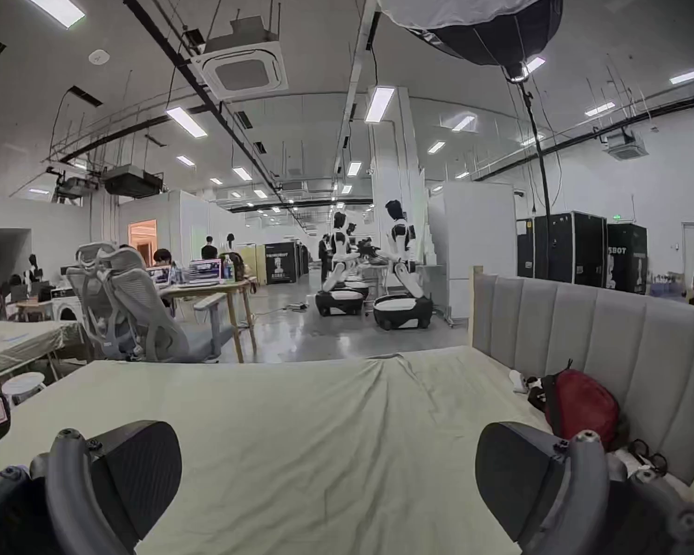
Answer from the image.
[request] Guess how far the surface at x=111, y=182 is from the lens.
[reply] It's about 459.1 cm away.
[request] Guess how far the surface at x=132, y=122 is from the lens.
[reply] It's about 379.1 cm away.
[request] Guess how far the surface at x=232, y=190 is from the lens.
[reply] It's about 737.2 cm away.
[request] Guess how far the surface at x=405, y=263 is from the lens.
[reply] It's about 321.3 cm away.
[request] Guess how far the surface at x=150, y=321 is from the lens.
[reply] It's about 108.3 cm away.
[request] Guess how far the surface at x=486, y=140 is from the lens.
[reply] It's about 658.7 cm away.
